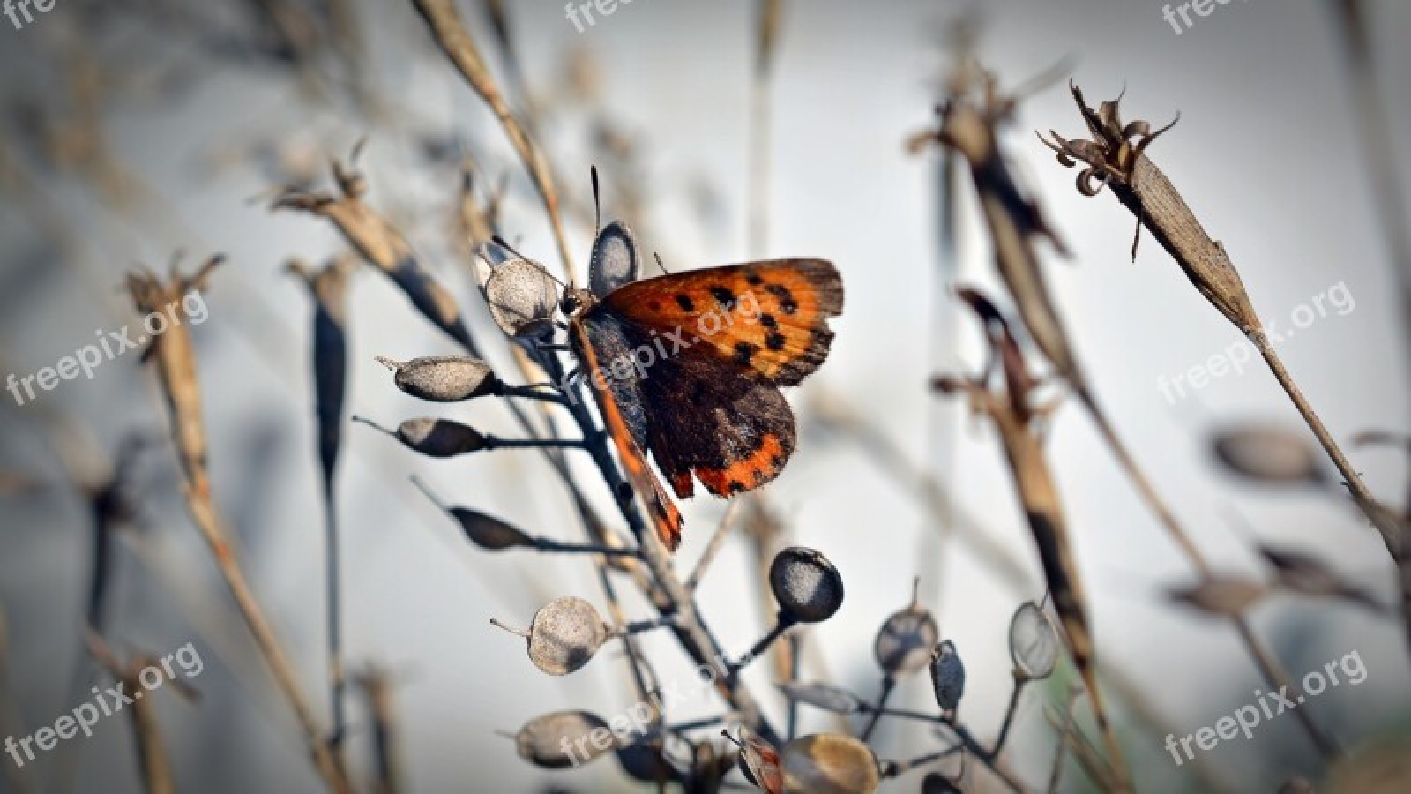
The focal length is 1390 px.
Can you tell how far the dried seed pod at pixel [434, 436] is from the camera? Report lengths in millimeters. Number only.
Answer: 78
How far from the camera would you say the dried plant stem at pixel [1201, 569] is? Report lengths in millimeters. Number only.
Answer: 89
